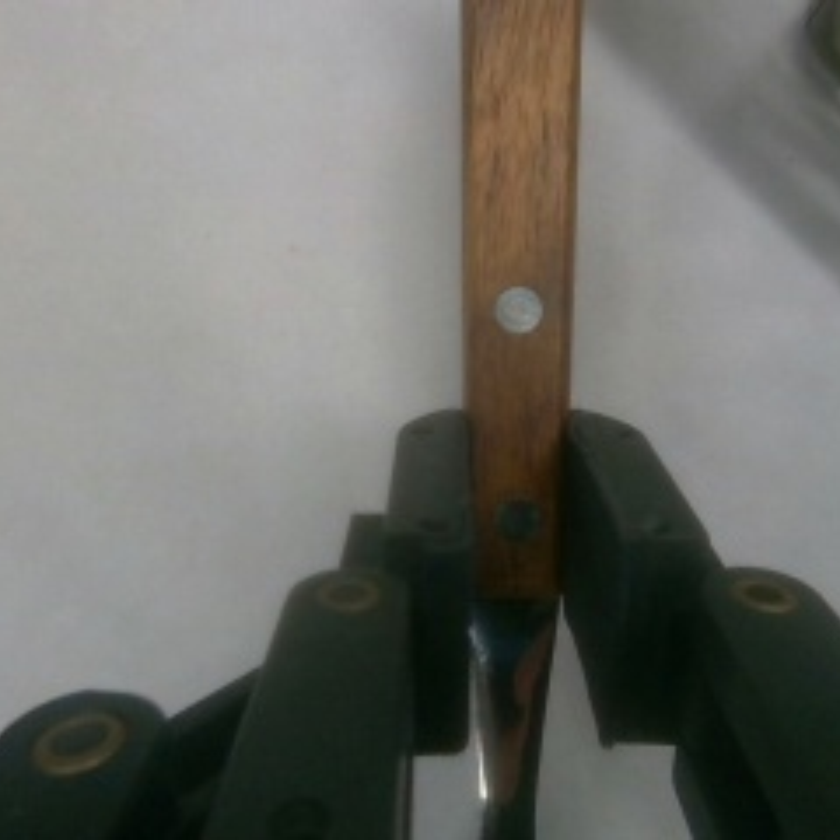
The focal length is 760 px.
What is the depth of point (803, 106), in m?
0.129
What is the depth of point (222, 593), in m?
0.130
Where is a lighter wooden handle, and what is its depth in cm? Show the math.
Position in the image: (502, 393)
Edge pixels: (463, 299), (572, 299)
Apparent span = 572 - 463 = 109 px
Actual span ≈ 1.2 cm
Distance = focal length · actual span / apparent span = 760 · 1.2 / 109 = 8.4 cm
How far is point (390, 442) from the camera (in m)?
0.130
